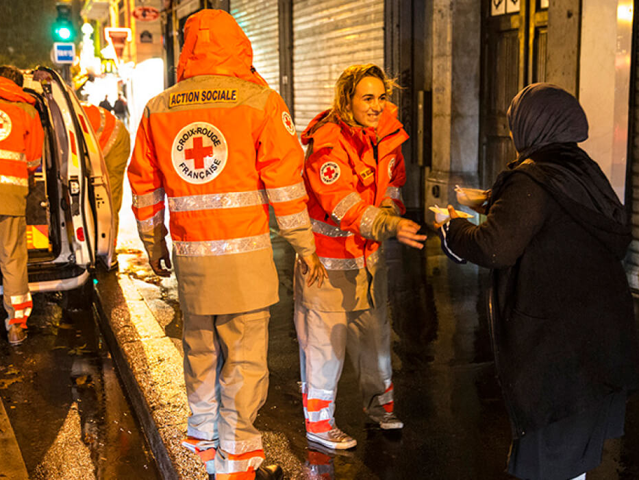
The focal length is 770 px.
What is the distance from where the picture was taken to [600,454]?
2.71 m

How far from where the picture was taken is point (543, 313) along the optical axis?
2.54m

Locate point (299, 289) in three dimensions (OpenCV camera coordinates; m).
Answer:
(-0.10, 0.24, 3.72)

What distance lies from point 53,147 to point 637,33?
463cm

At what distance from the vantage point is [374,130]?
359 centimetres

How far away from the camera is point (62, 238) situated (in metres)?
6.08

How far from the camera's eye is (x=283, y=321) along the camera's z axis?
5.87 m

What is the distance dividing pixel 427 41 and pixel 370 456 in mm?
6854

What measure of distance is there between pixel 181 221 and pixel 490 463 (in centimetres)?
177

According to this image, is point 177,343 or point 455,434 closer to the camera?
point 455,434

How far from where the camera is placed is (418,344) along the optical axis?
521cm

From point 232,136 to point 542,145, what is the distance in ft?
3.86

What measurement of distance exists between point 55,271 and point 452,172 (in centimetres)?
472

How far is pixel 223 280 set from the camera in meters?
3.12

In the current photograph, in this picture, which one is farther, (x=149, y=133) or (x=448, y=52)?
(x=448, y=52)

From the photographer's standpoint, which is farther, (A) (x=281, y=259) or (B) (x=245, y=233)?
(A) (x=281, y=259)

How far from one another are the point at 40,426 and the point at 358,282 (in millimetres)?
2024

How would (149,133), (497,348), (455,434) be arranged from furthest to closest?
(455,434), (149,133), (497,348)

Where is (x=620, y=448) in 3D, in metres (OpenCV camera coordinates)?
(1.41, 0.97, 3.66)

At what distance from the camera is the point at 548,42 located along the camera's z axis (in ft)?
22.5

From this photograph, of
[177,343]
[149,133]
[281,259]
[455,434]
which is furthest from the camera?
[281,259]

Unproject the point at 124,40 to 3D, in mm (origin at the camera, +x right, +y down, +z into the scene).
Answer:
(-6036, -6174, 23766)

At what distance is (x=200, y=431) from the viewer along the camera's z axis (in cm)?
337
